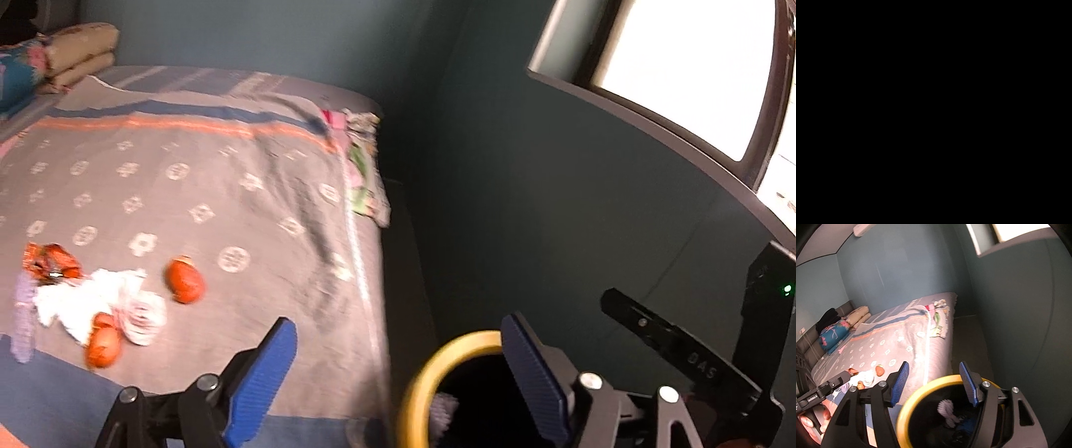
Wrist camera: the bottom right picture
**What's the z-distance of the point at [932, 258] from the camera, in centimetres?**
~125.9 centimetres

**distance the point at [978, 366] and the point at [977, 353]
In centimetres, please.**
~16.0 centimetres

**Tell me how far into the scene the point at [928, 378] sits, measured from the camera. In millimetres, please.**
~382 millimetres

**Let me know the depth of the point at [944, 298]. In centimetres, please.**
~127.4 centimetres

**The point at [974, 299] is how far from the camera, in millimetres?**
~1518 millimetres

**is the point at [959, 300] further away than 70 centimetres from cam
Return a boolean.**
True

